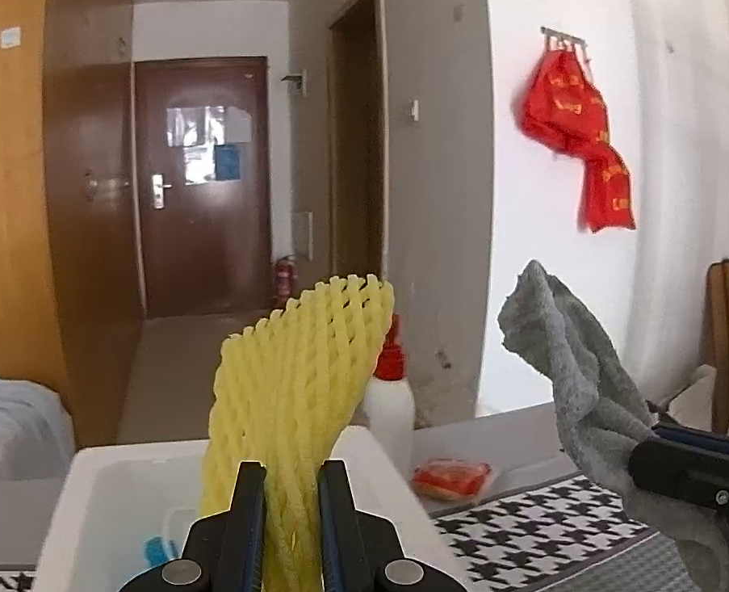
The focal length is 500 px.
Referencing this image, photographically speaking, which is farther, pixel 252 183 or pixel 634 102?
pixel 252 183

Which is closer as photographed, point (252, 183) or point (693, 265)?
point (693, 265)

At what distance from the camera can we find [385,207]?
86.26 inches

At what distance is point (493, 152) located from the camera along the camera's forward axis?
1.427 metres

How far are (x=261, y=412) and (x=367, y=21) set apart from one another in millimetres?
2599

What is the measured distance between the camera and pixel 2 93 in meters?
0.988

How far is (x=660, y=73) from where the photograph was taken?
1616mm

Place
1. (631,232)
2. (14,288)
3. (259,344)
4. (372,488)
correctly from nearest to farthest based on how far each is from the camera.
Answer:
(259,344) → (372,488) → (14,288) → (631,232)

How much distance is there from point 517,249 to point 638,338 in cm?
79.5

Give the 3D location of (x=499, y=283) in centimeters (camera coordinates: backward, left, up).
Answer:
(-152.4, -42.4, 4.5)

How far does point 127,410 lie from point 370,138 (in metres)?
1.817

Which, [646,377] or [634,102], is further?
[646,377]

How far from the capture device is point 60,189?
1267 millimetres

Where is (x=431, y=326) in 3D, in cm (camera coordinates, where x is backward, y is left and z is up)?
(-189.0, -25.7, -11.4)

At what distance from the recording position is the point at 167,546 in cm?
24.0

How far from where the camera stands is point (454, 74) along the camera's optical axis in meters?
1.560

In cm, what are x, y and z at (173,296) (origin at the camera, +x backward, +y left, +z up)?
(-368.1, 148.4, 1.0)

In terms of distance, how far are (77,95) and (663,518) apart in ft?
6.209

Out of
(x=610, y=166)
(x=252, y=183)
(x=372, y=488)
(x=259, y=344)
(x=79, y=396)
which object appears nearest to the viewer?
(x=259, y=344)

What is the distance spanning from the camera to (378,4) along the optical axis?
1.996 metres

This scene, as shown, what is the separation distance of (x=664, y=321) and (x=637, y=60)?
3.520 ft

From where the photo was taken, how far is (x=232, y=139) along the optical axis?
11.813 ft

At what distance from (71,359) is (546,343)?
1.465m
